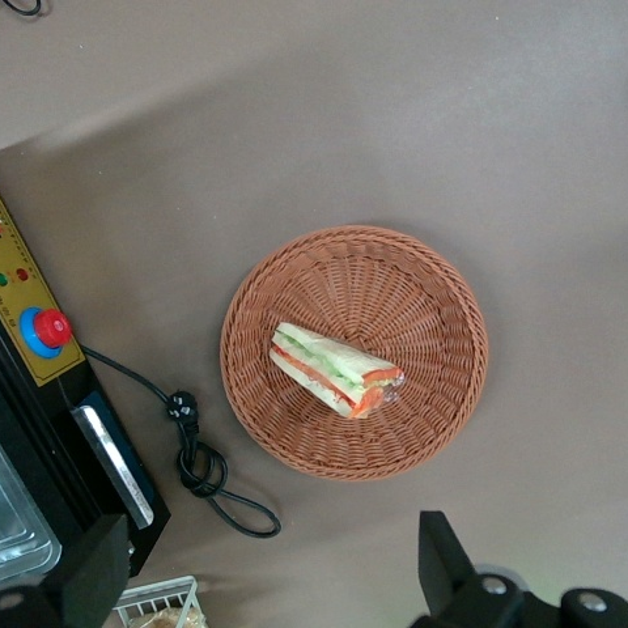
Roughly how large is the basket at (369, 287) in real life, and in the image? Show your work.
Real size ≈ 29.5 cm
Edge pixels: (221, 353), (487, 353)
Apparent size = 487 - 221 = 266 px
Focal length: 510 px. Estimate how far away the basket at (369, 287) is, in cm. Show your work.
Depth = focal length · real size / apparent size = 510 · 29.5 / 266 = 56.6 cm
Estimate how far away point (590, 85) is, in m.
0.551
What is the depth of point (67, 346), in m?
0.570
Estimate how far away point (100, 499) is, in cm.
50.8
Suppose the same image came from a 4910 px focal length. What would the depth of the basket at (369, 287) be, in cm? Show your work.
Depth = focal length · real size / apparent size = 4910 · 29.5 / 266 = 544.5 cm
